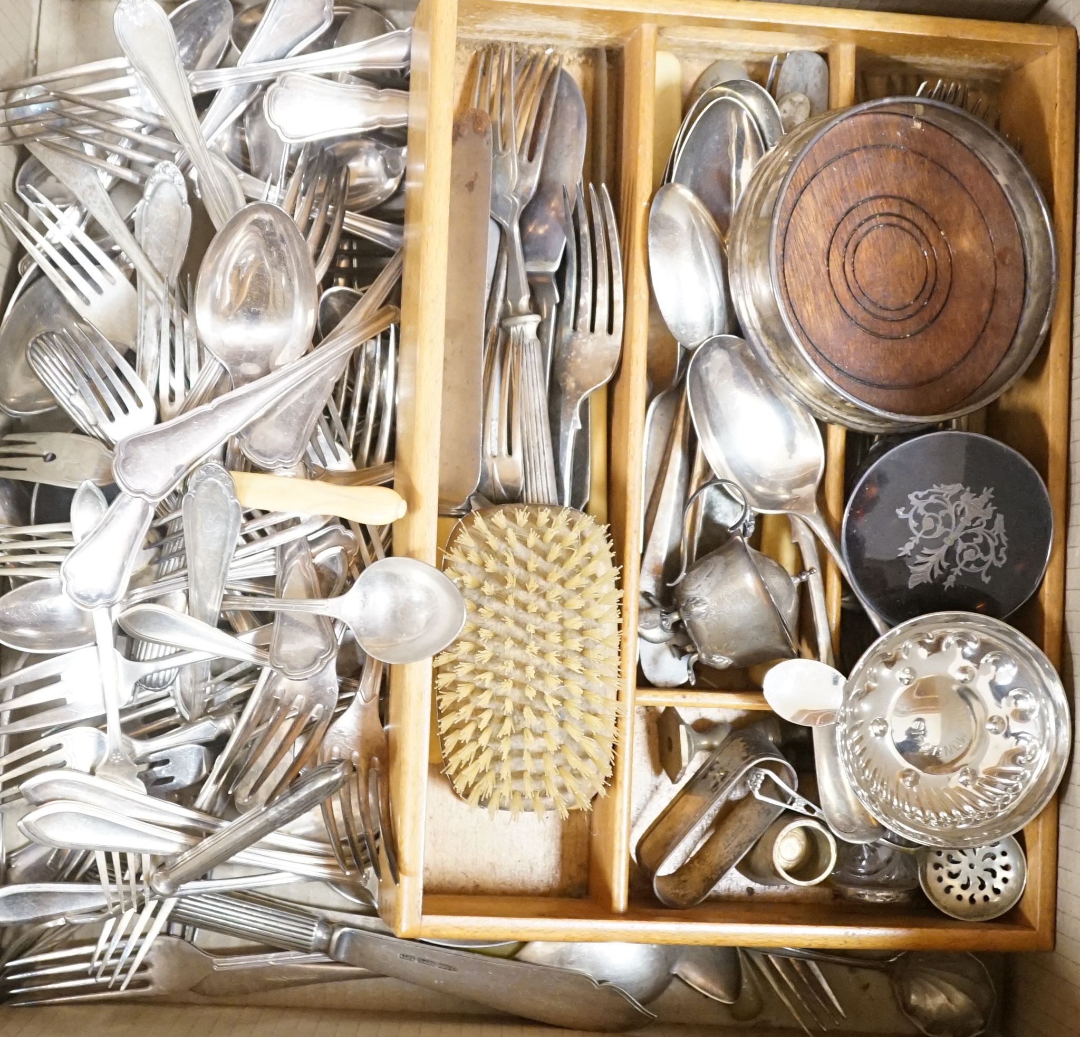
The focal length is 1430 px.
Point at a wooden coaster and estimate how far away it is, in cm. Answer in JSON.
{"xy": [898, 262], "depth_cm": 54.6}
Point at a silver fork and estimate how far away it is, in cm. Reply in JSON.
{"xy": [508, 215], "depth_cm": 55.8}
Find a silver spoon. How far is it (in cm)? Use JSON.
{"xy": [689, 326], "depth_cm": 56.4}
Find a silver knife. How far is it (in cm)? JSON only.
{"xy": [429, 963], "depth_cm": 56.7}
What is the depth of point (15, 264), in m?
0.579
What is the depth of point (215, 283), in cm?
53.3
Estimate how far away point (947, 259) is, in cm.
54.8
